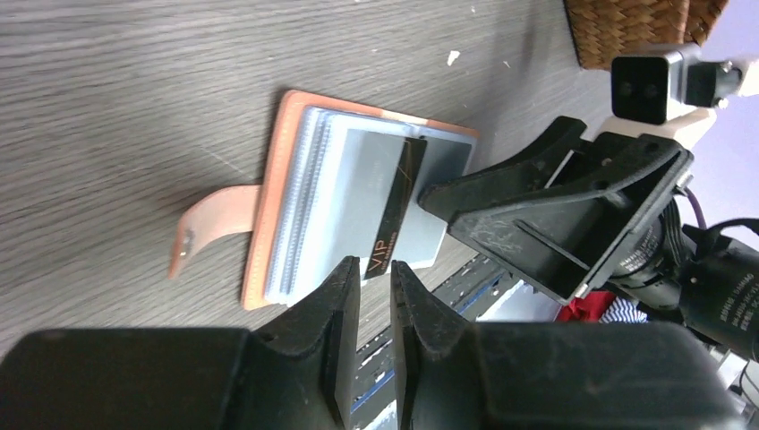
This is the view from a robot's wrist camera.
sideways offset the black credit card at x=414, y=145 vs gripper
In cm, please. Tell me briefly.
Answer: Around 2.2 cm right.
tcp to the basket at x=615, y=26 along the approach axis, how far
In cm, please. Tell me briefly.
Answer: 20.0 cm along the approach axis.
Is the basket to the gripper's left or to its right? Tell me briefly.
Answer: It's right for the basket.
How much does the wrist need to advance for the fingertips to be even with the black credit card (cm)? Tell me briefly.
Answer: The black credit card: 8.3 cm.
